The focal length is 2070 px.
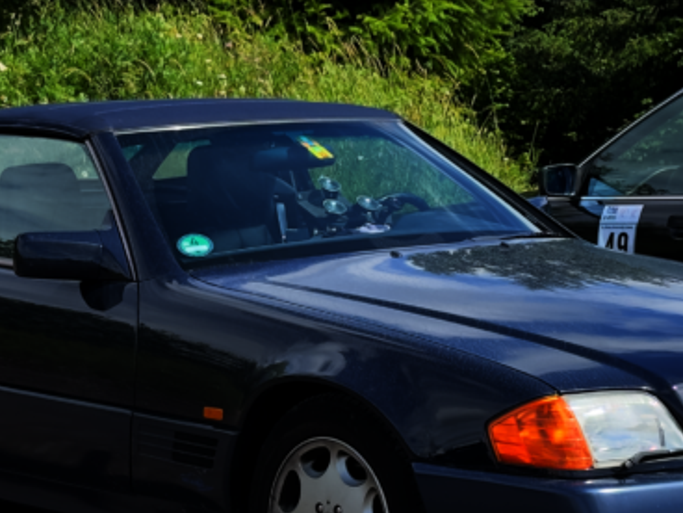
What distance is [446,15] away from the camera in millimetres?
23144

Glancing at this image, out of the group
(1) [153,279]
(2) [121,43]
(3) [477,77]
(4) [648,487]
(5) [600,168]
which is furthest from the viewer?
(3) [477,77]

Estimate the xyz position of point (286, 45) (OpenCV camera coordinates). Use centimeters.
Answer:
(-49, -190, 1875)

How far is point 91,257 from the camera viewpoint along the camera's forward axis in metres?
5.98

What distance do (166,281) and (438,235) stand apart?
0.97 metres

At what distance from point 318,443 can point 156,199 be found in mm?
1181

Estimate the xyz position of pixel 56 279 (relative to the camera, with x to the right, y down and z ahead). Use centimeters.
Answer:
(-84, 7, 614)

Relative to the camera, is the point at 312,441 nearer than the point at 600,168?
Yes

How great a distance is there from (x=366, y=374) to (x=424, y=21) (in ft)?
57.8

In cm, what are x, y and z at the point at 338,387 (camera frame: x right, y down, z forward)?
(-1, 34, 529)

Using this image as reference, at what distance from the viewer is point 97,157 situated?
6.35 m

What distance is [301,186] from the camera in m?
6.39

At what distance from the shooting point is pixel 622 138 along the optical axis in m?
8.80

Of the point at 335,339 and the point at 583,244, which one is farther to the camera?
the point at 583,244

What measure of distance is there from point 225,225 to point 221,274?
0.27m

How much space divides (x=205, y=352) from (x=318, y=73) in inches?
486

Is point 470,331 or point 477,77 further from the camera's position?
point 477,77

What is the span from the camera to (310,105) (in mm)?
6937

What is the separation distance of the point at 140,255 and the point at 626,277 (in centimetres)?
142

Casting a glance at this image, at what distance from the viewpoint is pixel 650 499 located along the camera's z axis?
495 centimetres

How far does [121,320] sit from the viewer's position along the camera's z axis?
5954mm

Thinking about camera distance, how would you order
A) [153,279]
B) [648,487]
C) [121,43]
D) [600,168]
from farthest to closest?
[121,43] → [600,168] → [153,279] → [648,487]

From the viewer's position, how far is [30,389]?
621 centimetres
